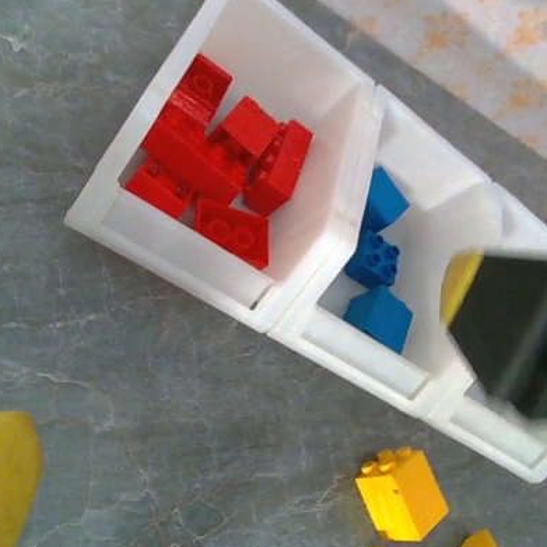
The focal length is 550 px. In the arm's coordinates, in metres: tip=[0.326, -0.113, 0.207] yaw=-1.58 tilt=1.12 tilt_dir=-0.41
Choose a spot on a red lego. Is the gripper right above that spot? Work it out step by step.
Red lego: at (238, 231)
Going straight down, the gripper lands at: (18, 505)
Gap right in the picture ≈ 0.081 m
Gap up in the picture ≈ 0.148 m
Picture right, in the arm's axes = (cos(yaw), sin(yaw)) = (cos(-1.58), sin(-1.58)) = (-0.009, -1.000)
Picture up, in the arm's axes = (-sin(yaw), cos(yaw)) = (1.000, -0.009)
Move = gap right × picture right + gap up × picture up = 0.081 × (-0.009, -1.000) + 0.148 × (1.000, -0.009) = (0.147, -0.082) m
Target = tip + move = (0.326, -0.113) + (0.147, -0.082) = (0.473, -0.195) m
Distance to move = √(0.147² + (-0.082)²) = 0.168 m
Lined up (within 0.02 m)? 0.168 ≥ 0.02, so no
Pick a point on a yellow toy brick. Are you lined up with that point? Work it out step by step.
Yellow toy brick: at (399, 490)
Going straight down, the gripper lands at: (18, 505)
Gap right in the picture ≈ 0.192 m
Gap up in the picture ≈ 0.014 m
Picture right, in the arm's axes = (cos(yaw), sin(yaw)) = (cos(-1.58), sin(-1.58)) = (-0.009, -1.000)
Picture up, in the arm's axes = (-sin(yaw), cos(yaw)) = (1.000, -0.009)
Move = gap right × picture right + gap up × picture up = 0.192 × (-0.009, -1.000) + 0.014 × (1.000, -0.009) = (0.012, -0.192) m
Target = tip + move = (0.326, -0.113) + (0.012, -0.192) = (0.338, -0.305) m
Distance to move = √(0.012² + (-0.192)²) = 0.192 m
Lined up (within 0.02 m)? 0.192 ≥ 0.02, so no
